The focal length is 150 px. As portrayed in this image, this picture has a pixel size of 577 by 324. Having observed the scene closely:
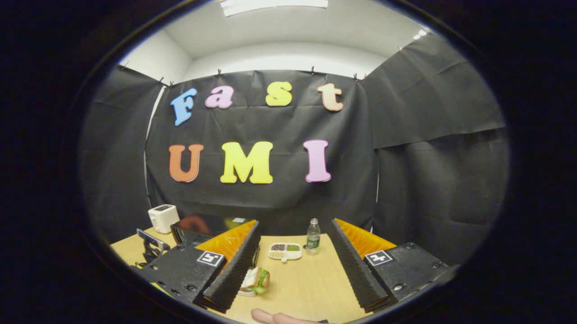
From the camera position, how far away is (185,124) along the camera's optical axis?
858 millimetres

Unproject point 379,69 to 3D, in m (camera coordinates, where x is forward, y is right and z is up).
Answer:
(0.692, 0.686, 0.821)

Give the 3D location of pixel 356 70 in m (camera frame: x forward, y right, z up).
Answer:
(1.023, 0.668, 1.057)

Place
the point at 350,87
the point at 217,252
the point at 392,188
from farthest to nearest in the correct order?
the point at 350,87, the point at 392,188, the point at 217,252

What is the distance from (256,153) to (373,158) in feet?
2.761

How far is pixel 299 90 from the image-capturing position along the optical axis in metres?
0.960

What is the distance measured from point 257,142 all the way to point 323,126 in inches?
18.44

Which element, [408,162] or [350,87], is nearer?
[408,162]

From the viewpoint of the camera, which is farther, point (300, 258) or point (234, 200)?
point (234, 200)

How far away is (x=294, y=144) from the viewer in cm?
93.4

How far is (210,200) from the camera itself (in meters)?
0.845

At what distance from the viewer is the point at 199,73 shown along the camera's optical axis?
0.905m

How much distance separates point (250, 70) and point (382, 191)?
4.900 feet

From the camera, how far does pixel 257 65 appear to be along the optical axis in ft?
3.240

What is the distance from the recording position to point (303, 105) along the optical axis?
95.0 centimetres

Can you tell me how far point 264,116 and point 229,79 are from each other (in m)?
0.547

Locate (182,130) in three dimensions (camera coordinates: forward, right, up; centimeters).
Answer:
(84.7, -80.5, 29.6)

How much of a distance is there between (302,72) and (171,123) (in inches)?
45.46

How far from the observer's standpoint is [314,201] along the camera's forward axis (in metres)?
0.916

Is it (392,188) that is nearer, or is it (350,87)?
(392,188)

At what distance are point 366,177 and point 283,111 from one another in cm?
79.8

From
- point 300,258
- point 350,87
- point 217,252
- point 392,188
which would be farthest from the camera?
point 350,87

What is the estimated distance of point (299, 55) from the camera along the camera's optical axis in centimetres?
101.7
